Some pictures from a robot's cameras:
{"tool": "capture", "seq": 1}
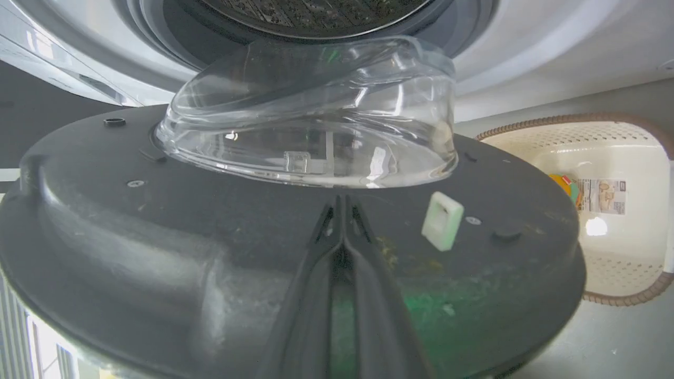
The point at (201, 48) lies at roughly 13.0 inches from the camera.
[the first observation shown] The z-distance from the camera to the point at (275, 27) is 16.5 inches.
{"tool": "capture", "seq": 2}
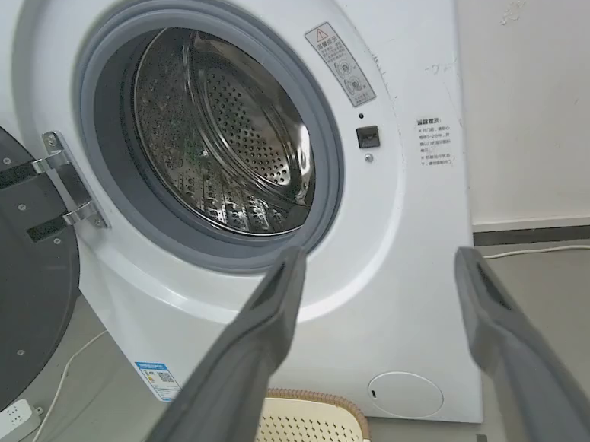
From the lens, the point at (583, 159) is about 28.8 inches away.
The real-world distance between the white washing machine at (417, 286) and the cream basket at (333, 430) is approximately 10.1 inches.
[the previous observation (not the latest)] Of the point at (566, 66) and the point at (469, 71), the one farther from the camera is the point at (469, 71).
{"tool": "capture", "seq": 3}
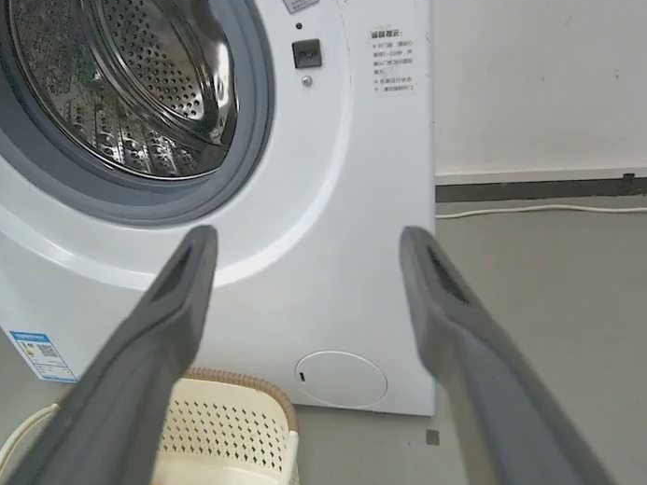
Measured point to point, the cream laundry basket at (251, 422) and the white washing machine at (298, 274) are 7.9 inches apart.
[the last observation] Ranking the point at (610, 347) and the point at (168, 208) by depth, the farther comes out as the point at (610, 347).
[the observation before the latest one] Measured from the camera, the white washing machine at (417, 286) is 16.6 inches away.
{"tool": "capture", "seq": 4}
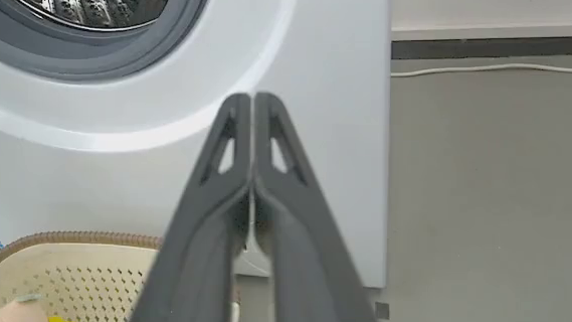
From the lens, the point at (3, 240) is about 26.9 inches away.
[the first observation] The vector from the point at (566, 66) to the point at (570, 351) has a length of 19.2 inches.
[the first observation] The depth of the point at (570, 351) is 16.8 inches.
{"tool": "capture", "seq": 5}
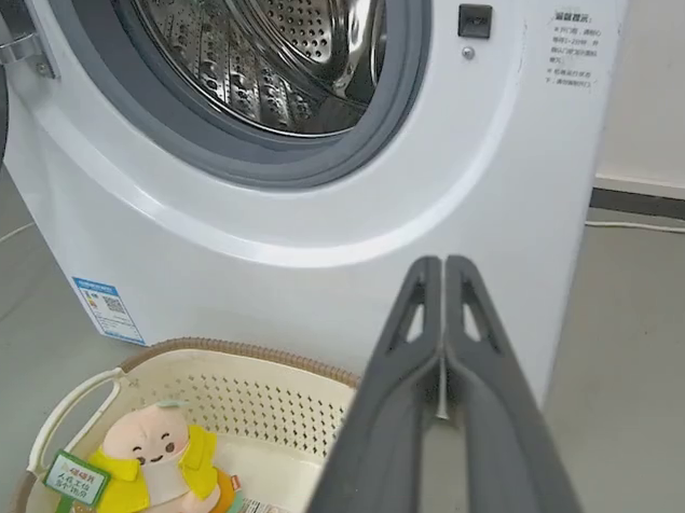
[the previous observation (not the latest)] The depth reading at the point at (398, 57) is 38.3 inches.
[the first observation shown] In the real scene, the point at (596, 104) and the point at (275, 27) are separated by 19.5 inches, point to point.
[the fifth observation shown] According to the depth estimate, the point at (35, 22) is 19.7 inches from the camera.
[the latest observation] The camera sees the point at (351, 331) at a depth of 22.5 inches.
